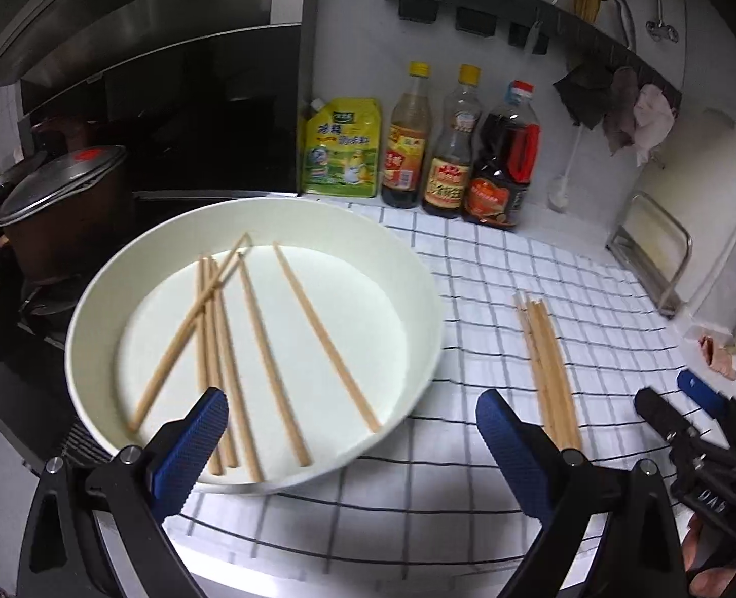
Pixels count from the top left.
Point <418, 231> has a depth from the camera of 42.5 cm.
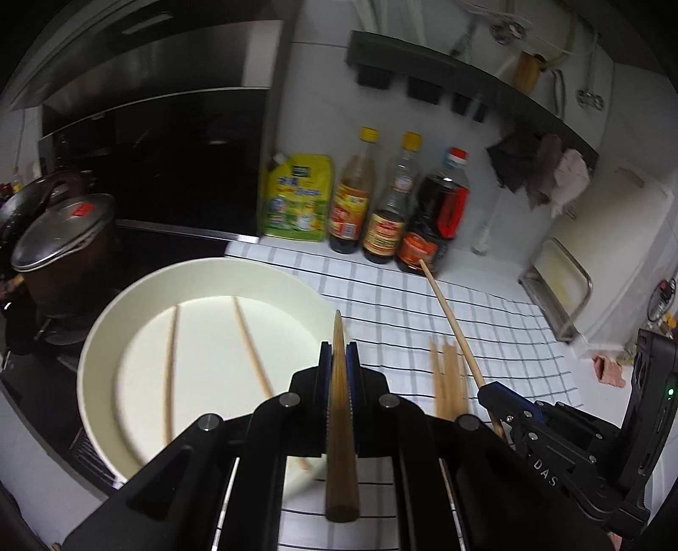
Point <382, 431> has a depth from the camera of 6.8 cm.
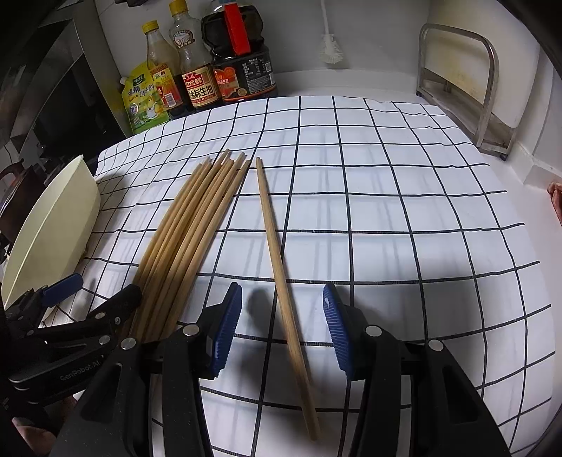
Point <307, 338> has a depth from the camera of 11.4 cm.
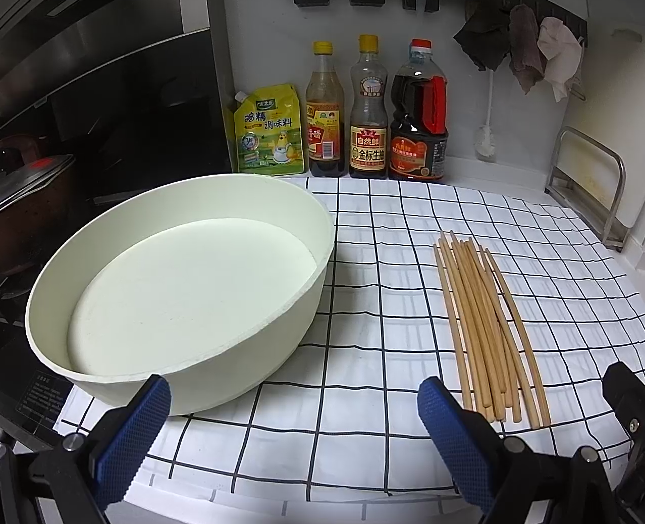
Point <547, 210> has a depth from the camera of 44.3 cm.
